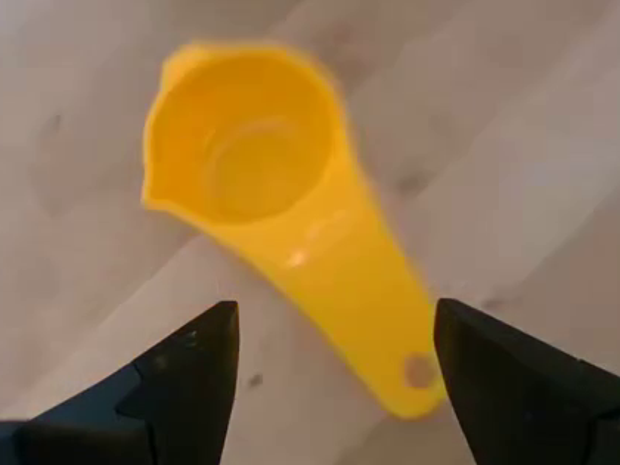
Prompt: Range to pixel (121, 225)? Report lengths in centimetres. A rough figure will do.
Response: 18 centimetres.

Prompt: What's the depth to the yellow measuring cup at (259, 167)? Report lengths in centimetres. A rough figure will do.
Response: 18 centimetres.

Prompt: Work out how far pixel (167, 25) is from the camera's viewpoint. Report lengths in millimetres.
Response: 204 millimetres.

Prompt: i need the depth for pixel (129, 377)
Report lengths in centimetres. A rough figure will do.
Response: 7 centimetres.

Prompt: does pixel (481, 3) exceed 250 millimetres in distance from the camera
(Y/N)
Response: N.

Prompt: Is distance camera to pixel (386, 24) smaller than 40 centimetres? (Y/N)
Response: Y.

